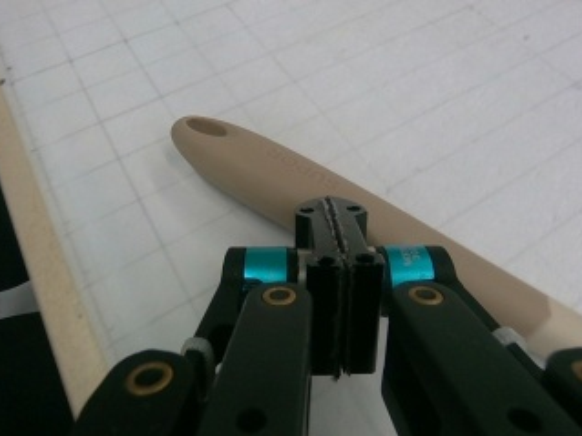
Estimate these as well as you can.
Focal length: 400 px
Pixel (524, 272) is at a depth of twelve centimetres.
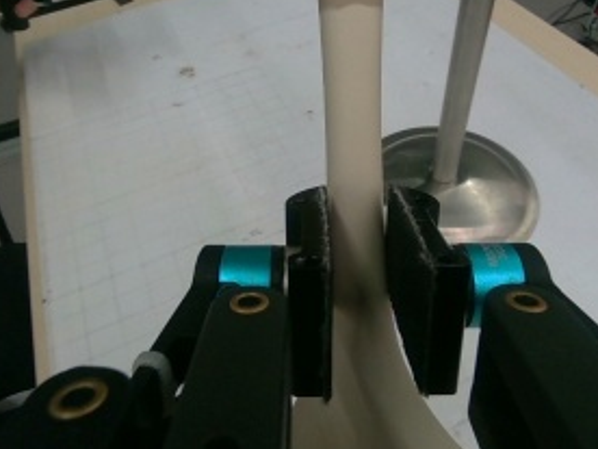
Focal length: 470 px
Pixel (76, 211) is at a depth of forty centimetres.
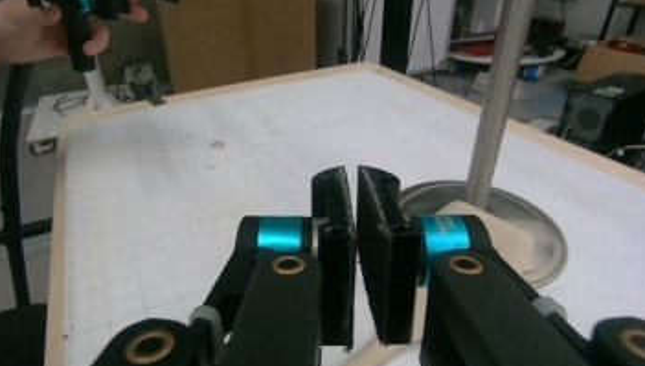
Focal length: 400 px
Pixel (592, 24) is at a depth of two hundred ninety-four centimetres.
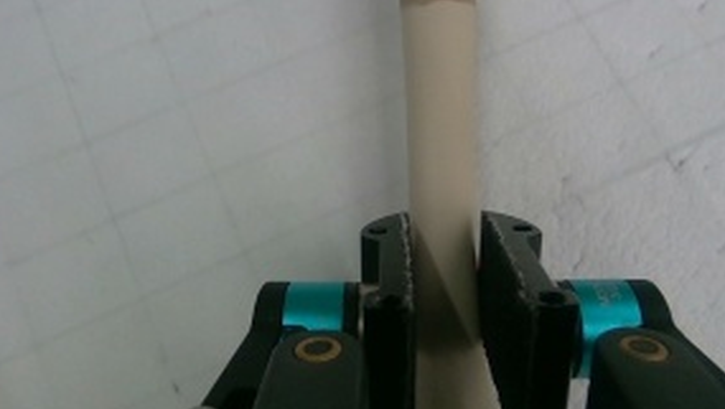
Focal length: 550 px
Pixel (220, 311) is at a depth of twelve centimetres.
